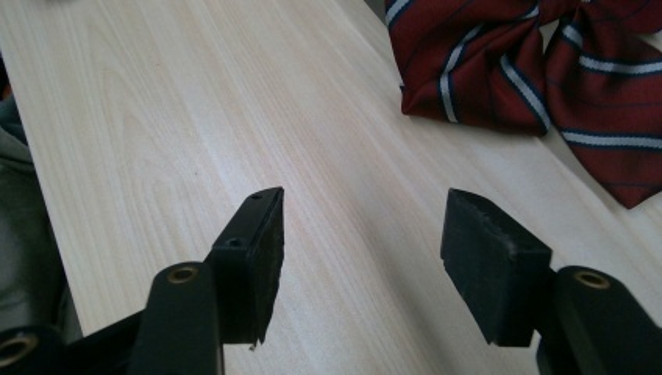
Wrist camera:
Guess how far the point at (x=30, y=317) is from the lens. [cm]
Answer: 24.0 centimeters
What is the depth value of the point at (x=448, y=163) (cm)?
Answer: 16.6 centimeters
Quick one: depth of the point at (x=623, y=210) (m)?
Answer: 0.148 meters
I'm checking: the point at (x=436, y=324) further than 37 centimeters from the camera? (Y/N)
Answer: N
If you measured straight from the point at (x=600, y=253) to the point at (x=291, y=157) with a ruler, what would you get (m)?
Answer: 0.150 meters
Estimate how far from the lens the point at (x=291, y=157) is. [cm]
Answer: 18.3 centimeters
